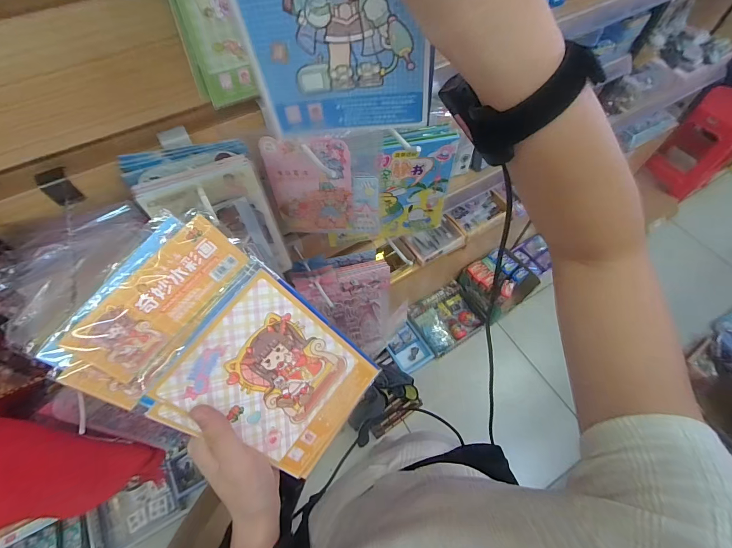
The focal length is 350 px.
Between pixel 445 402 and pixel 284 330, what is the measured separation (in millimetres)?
1396

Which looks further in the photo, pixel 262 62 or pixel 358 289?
pixel 358 289

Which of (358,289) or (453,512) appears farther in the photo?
(358,289)

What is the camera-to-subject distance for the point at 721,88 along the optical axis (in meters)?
1.75

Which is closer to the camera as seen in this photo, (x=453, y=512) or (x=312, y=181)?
(x=453, y=512)

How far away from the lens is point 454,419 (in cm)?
147.4

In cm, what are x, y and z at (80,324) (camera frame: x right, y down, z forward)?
(-16.7, 3.0, 20.3)

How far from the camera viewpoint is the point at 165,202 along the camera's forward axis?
1.077ft

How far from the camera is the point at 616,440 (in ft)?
0.71

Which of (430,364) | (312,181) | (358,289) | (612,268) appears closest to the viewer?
(612,268)

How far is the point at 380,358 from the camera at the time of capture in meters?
1.38

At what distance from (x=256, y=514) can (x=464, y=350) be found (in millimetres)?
1361

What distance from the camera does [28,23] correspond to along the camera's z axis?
25.4 centimetres

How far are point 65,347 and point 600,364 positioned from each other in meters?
0.35

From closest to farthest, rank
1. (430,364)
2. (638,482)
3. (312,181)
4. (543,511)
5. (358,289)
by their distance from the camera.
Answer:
1. (638,482)
2. (543,511)
3. (312,181)
4. (358,289)
5. (430,364)

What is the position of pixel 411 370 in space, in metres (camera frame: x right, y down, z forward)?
(0.205, 0.433, 1.551)

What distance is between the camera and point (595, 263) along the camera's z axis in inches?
10.17

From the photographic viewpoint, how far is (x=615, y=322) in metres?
0.25

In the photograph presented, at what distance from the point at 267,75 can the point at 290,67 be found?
0.02 metres

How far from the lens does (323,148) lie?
363 millimetres

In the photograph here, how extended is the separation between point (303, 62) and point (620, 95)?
1.69 meters

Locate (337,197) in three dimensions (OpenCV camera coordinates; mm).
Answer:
(-35, -94, 427)

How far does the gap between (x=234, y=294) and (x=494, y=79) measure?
20.6cm
